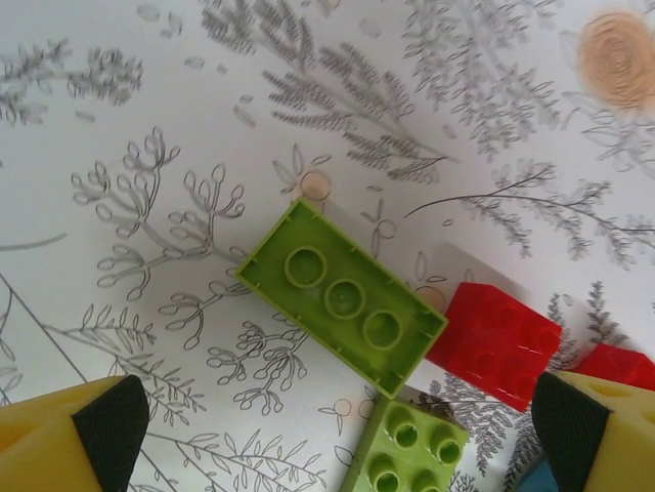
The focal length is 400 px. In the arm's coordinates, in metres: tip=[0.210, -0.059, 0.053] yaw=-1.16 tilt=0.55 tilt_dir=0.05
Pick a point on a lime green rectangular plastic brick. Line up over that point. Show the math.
Lime green rectangular plastic brick: pixel (344, 298)
Spot straight below the gripper: (310, 354)
Offset right in the image ≈ 0.008 m
Offset up in the image ≈ 0.019 m
Image right, in the arm's axes = (cos(yaw), sin(yaw)) = (cos(-1.16), sin(-1.16)) = (0.399, -0.917)
Image up, in the arm's axes = (-sin(yaw), cos(yaw)) = (0.917, 0.399)
Move = offset right · image right + offset up · image up = 0.008 · (0.399, -0.917) + 0.019 · (0.917, 0.399) = (0.021, 0.000) m
New position = tip + move = (0.210, -0.059) + (0.021, 0.000) = (0.231, -0.059) m
Distance to move = √(0.021² + 0.000²) = 0.021 m
Lined up before the move (within 0.02 m)? 0.021 ≥ 0.02, so no
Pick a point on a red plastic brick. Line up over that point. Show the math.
Red plastic brick: pixel (492, 343)
Spot straight below the gripper: (310, 354)
Offset right in the image ≈ 0.054 m
Offset up in the image ≈ 0.005 m
Image right, in the arm's axes = (cos(yaw), sin(yaw)) = (cos(-1.16), sin(-1.16)) = (0.399, -0.917)
Image up, in the arm's axes = (-sin(yaw), cos(yaw)) = (0.917, 0.399)
Move = offset right · image right + offset up · image up = 0.054 · (0.399, -0.917) + 0.005 · (0.917, 0.399) = (0.026, -0.048) m
New position = tip + move = (0.210, -0.059) + (0.026, -0.048) = (0.236, -0.107) m
Distance to move = √(0.026² + (-0.048)²) = 0.055 m
Lined up before the move (within 0.02 m)? 0.055 ≥ 0.02, so no
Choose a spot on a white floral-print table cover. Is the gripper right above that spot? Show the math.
White floral-print table cover: pixel (184, 91)
Spot straight below the gripper: (310, 354)
Offset right in the image ≈ -0.042 m
Offset up in the image ≈ 0.088 m
Image right, in the arm's axes = (cos(yaw), sin(yaw)) = (cos(-1.16), sin(-1.16)) = (0.399, -0.917)
Image up, in the arm's axes = (-sin(yaw), cos(yaw)) = (0.917, 0.399)
Move = offset right · image right + offset up · image up = -0.042 · (0.399, -0.917) + 0.088 · (0.917, 0.399) = (0.064, 0.074) m
New position = tip + move = (0.210, -0.059) + (0.064, 0.074) = (0.274, 0.015) m
Distance to move = √(0.064² + 0.074²) = 0.098 m
Lined up (within 0.02 m)? 0.098 ≥ 0.02, so no
